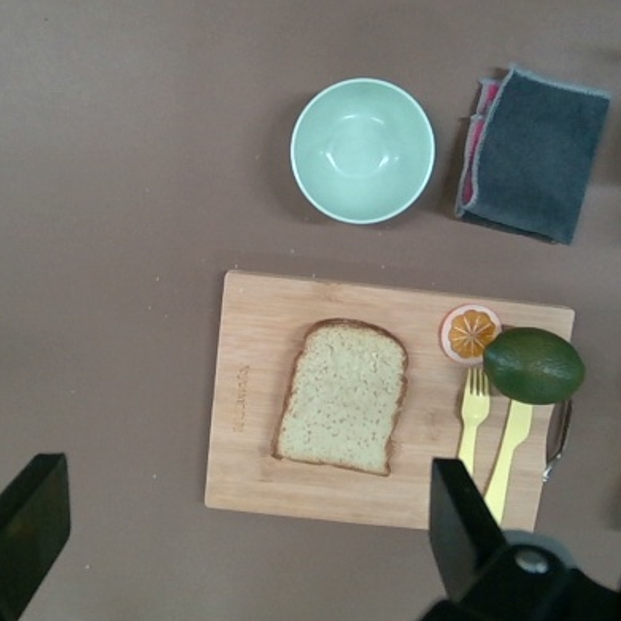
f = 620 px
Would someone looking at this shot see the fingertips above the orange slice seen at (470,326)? no
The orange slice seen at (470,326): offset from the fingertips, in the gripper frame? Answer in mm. right by 177 mm / down by 59 mm / forward by 401 mm
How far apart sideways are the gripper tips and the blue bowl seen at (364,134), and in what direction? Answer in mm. right by 75 mm
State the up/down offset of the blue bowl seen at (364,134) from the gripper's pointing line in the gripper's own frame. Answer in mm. up by 116 mm
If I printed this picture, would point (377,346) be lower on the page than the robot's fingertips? no
